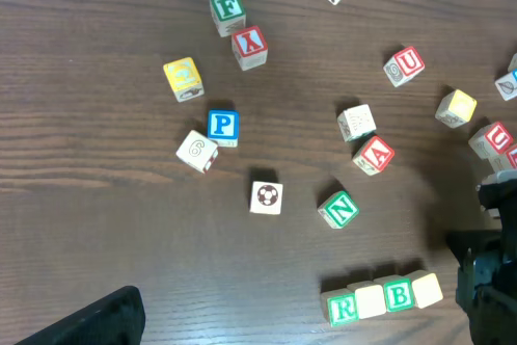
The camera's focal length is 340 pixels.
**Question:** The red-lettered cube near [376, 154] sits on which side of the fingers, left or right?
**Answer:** right

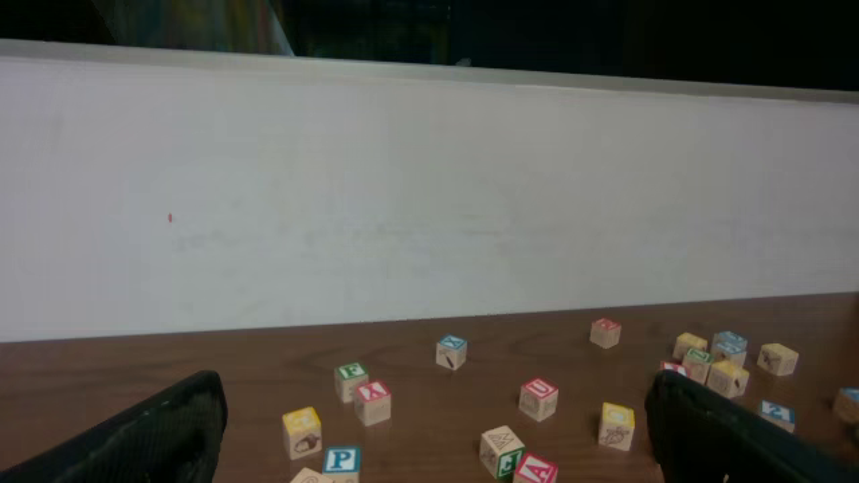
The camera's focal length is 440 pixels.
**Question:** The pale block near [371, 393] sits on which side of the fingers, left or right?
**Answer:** left

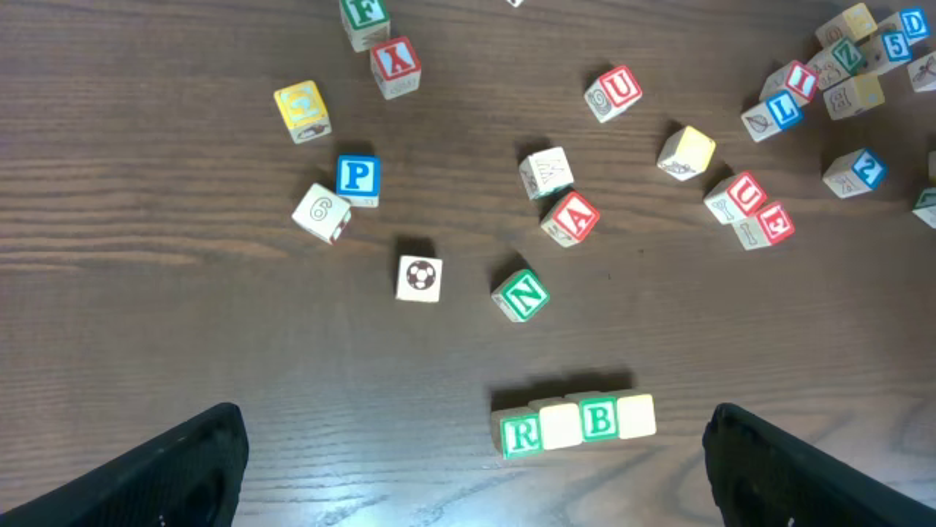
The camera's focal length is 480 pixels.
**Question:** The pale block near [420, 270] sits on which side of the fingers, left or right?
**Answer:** left

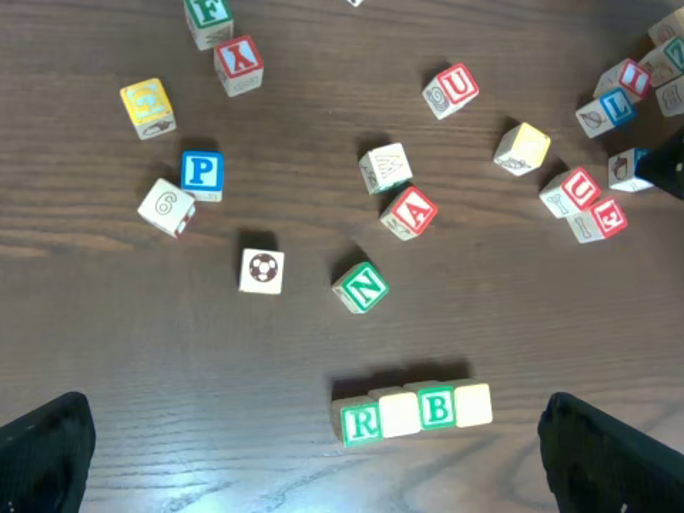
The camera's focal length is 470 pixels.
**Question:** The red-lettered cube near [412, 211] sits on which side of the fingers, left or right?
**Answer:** right

